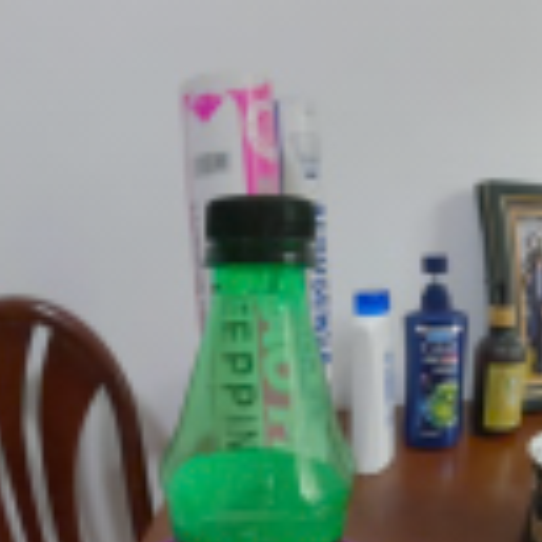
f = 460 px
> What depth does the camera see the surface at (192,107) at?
31.4 centimeters
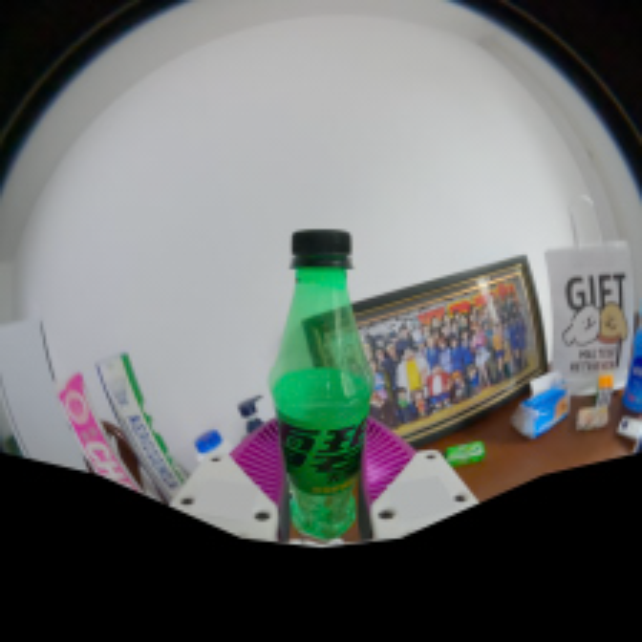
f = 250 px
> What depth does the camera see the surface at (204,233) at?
54.2 centimeters
